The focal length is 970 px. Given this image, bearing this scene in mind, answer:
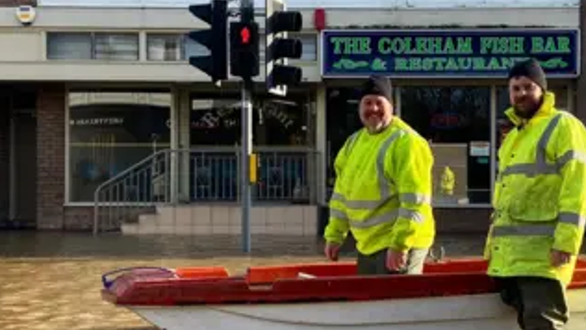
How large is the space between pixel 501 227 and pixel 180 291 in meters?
1.97

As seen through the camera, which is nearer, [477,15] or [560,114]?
[560,114]

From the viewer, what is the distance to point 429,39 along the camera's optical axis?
16.2 meters

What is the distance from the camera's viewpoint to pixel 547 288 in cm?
566

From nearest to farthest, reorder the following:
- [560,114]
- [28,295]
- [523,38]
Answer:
[560,114] < [28,295] < [523,38]

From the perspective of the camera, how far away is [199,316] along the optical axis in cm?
593

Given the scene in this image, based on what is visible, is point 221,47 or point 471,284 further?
point 221,47

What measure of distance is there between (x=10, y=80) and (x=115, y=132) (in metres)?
1.97

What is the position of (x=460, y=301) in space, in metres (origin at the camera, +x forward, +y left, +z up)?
(6.00, -1.06, -0.86)

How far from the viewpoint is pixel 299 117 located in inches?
691

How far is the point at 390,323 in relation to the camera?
19.8ft

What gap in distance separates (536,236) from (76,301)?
15.6 ft

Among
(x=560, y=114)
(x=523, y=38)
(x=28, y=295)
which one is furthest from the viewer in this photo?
(x=523, y=38)

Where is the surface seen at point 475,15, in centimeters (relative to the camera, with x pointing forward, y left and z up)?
(1634, -311, 255)

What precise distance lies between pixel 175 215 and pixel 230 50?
6463mm

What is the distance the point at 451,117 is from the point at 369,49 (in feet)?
6.40

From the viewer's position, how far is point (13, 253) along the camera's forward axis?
13.3m

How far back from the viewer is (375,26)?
16.4 metres

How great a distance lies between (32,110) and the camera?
18.4 metres

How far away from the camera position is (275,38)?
35.2 feet

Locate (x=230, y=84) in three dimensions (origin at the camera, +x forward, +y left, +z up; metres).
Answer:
(17.53, 1.10, 1.44)

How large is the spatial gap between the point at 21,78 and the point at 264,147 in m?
4.27

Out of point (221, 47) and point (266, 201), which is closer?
point (221, 47)
